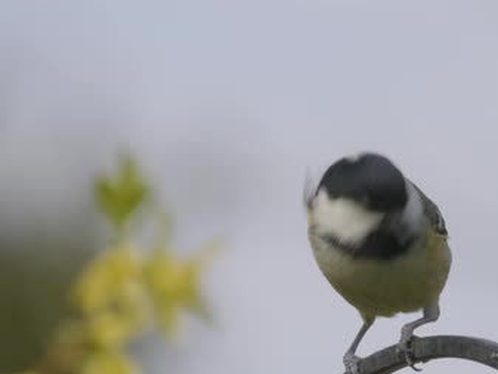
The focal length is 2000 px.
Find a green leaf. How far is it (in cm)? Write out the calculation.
Location: (121, 192)
Edge pixels: (113, 223), (133, 160)
Size in the image = √((133 − 113)² + (223 − 160)²) = 66 px
Physical size ≈ 2.4 cm
Depth = focal length × physical size ÷ size in the image = 2000 × 2.4 ÷ 66 = 72.7 cm
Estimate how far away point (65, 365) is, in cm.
71.2
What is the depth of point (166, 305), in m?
0.716
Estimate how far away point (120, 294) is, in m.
0.721
